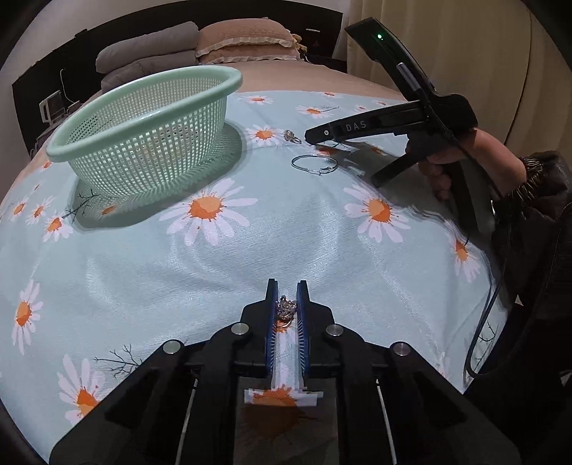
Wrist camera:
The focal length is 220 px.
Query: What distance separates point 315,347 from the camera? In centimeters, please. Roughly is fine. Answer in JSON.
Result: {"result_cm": 7}
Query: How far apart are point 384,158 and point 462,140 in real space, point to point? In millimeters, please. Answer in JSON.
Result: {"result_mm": 119}
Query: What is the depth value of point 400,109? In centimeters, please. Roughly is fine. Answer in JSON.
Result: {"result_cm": 13}
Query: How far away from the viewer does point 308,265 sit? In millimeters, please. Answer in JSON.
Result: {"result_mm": 130}
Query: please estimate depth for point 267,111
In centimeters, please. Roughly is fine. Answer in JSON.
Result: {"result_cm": 29}
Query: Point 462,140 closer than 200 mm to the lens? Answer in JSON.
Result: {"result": true}
